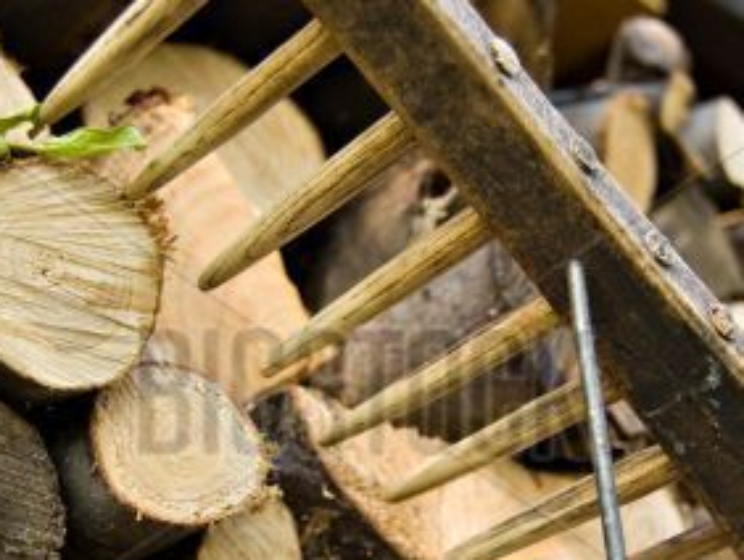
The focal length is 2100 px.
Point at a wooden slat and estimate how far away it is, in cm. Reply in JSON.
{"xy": [315, 199], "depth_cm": 91.7}
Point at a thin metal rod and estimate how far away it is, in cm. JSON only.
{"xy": [613, 532], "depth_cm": 87.5}
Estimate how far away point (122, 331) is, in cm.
88.7
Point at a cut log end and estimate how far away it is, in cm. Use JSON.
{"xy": [178, 447], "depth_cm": 91.1}
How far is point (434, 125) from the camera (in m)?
0.887
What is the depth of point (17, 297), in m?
0.857
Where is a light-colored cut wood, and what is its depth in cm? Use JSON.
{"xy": [22, 281], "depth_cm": 85.9}
